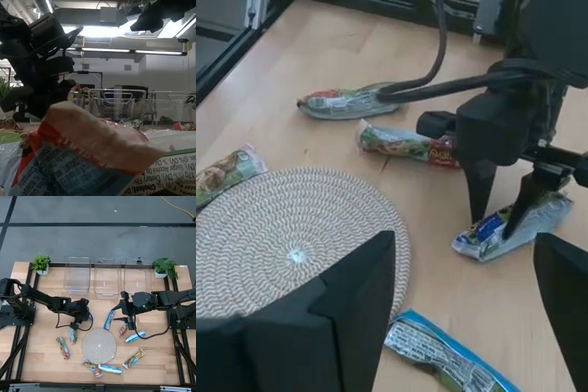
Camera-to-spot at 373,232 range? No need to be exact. 0.34 m.
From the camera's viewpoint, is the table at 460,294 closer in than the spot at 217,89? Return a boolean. True
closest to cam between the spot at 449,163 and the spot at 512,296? The spot at 512,296.
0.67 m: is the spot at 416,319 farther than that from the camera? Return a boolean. False
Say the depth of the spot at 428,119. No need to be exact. 0.33 m.
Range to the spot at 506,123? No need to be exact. 0.23 m.
